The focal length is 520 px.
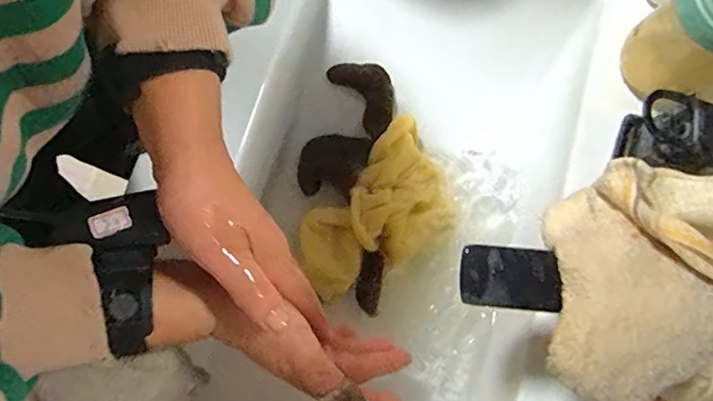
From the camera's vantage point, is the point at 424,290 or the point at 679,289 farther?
the point at 424,290

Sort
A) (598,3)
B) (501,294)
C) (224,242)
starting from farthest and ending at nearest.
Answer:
(598,3) → (501,294) → (224,242)

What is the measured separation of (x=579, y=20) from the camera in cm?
47.3

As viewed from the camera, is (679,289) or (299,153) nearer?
(679,289)

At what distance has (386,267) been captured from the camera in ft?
1.638

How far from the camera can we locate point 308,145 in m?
0.527

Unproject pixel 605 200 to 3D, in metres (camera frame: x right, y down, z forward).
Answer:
(0.159, -0.001, 0.344)

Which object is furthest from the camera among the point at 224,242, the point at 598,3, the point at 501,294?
the point at 598,3

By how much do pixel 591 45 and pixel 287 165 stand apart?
0.996 ft

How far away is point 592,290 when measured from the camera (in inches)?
11.63

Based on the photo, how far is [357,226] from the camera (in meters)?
0.484

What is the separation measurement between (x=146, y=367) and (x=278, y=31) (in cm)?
30.6

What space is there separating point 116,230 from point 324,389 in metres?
0.157

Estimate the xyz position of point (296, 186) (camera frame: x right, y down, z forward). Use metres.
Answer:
(-0.061, -0.015, 0.518)

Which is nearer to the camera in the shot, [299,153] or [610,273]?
[610,273]

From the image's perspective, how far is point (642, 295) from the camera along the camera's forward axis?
0.294 m

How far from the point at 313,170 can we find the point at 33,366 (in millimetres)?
309

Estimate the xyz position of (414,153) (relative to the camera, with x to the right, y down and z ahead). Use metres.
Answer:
(0.055, -0.046, 0.498)

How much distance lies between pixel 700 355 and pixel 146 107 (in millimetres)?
327

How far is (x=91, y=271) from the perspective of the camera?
0.934ft

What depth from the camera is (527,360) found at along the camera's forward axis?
1.374ft

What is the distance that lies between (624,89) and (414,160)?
7.41 inches

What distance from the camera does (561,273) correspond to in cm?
30.9
